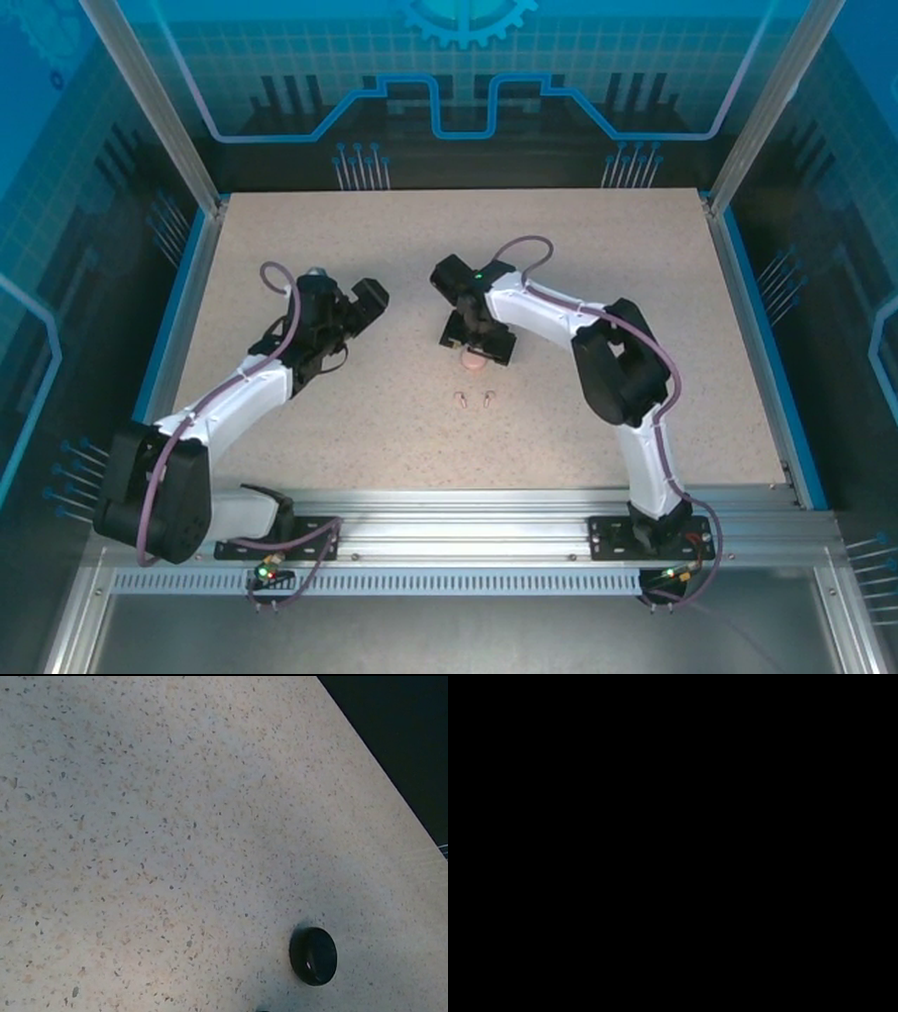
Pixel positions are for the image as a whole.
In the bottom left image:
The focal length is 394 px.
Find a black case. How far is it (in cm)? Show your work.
Location: (313, 956)
Endpoints: (312, 927), (312, 985)
Apparent size = 985 − 927 = 58 px
Physical size ≈ 4.7 cm
Depth = focal length × physical size ÷ apparent size = 394 × 4.7 ÷ 58 = 31.9 cm
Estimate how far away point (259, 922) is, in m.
0.310
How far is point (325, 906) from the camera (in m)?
0.375
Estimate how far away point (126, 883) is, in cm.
23.7
